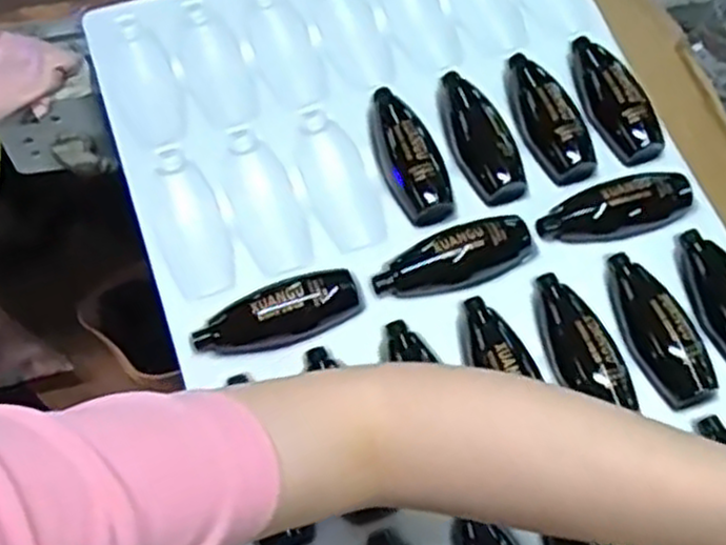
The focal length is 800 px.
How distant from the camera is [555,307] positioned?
52.5 cm

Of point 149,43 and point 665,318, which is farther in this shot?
point 149,43

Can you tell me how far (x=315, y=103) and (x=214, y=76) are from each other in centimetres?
7.5

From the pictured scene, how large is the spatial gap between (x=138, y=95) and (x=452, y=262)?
24.8 centimetres

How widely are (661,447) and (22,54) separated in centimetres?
57.6

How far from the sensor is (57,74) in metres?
0.650

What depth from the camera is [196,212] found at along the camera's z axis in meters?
0.532

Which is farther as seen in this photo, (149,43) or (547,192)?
(149,43)

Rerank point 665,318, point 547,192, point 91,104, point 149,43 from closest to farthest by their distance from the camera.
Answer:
point 665,318 < point 547,192 < point 149,43 < point 91,104

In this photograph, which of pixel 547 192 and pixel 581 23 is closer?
pixel 547 192

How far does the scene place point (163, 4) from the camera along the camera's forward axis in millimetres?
606

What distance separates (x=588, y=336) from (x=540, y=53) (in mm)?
229

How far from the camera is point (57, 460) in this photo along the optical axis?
232 millimetres

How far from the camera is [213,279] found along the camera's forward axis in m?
0.507

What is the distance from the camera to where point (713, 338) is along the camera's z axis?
49.5 centimetres

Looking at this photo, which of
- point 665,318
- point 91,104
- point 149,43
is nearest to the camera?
point 665,318

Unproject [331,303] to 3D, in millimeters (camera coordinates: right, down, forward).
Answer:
(-19, 20, 491)

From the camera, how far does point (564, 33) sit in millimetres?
592

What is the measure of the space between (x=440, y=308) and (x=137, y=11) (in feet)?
1.038

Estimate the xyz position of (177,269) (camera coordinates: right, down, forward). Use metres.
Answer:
(-0.117, -0.001, 0.505)

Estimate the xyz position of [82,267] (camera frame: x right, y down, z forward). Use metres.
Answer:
(-0.426, -0.005, 1.218)

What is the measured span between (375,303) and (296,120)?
5.92 inches

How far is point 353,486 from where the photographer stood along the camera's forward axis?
0.303 m
